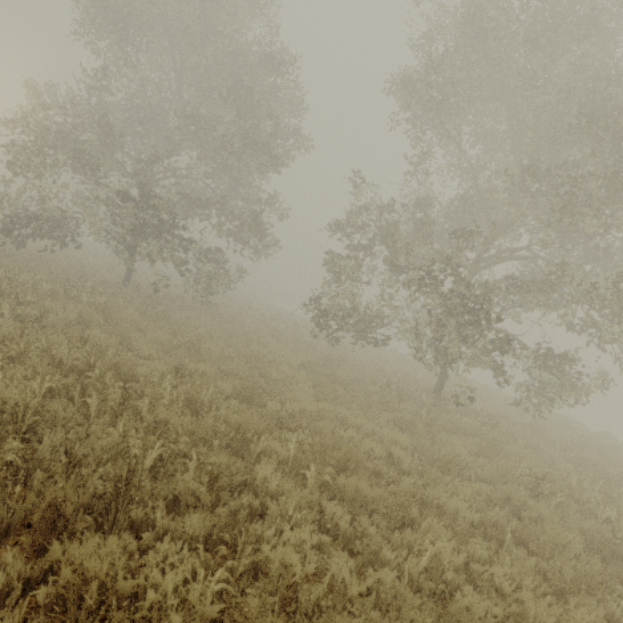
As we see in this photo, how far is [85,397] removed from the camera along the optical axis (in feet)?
18.9

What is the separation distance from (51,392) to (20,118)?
50.1ft

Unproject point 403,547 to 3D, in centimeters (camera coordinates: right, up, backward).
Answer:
(106, -273, -470)

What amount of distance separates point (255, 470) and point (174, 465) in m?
0.99

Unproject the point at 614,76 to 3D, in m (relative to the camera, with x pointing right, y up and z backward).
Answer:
(8.45, 6.49, -12.05)

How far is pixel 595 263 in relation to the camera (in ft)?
45.3

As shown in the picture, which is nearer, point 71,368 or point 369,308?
point 71,368

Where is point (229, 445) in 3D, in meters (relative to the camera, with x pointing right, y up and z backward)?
(-1.31, -2.18, -6.75)

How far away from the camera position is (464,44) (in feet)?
43.8

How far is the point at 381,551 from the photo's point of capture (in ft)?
15.3

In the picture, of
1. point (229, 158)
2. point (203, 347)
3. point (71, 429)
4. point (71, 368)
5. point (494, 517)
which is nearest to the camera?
point (71, 429)

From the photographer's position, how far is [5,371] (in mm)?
5566

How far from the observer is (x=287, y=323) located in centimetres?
2334

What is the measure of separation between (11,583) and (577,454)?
14768 mm

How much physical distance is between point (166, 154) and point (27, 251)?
330 inches

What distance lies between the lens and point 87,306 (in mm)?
11273

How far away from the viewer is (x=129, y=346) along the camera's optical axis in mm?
10275

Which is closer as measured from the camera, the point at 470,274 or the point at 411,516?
the point at 411,516

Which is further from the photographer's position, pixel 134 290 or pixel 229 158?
pixel 134 290

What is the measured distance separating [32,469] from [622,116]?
1316cm

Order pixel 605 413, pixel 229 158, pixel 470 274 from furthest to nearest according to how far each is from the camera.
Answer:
pixel 605 413
pixel 229 158
pixel 470 274

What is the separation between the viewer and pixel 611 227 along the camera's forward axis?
11.3 meters
